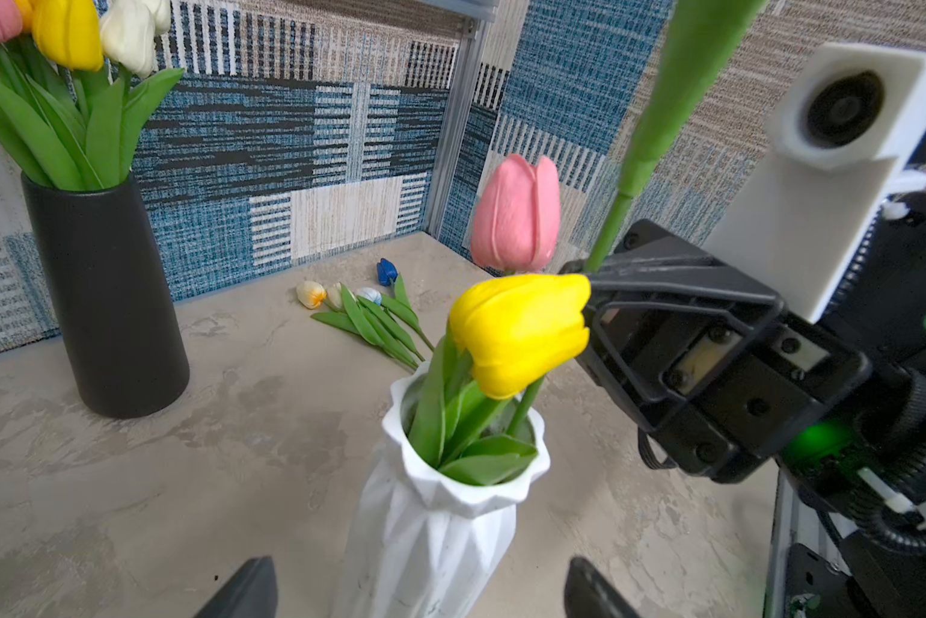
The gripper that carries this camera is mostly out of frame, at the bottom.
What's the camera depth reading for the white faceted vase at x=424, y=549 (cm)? 16.7
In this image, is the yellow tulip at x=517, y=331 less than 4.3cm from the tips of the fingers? Nope.
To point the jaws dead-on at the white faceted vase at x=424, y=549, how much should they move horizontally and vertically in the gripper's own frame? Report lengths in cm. 0.5 to the right / 5.7 down
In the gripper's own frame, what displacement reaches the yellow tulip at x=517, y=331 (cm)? 3.1 to the right / 4.0 up / 4.5 forward
